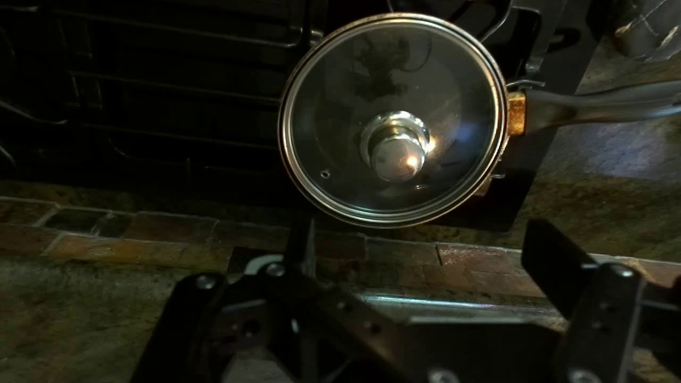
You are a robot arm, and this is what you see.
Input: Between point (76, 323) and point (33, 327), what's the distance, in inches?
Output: The vector from point (76, 323) to point (33, 327) has a length of 1.6in.
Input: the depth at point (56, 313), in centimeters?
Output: From where the picture was taken, point (56, 313) is about 34.7cm away.
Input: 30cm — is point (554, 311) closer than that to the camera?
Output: no
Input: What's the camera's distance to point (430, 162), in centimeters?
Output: Seen from the camera, point (430, 162) lies at a depth of 35.8cm.
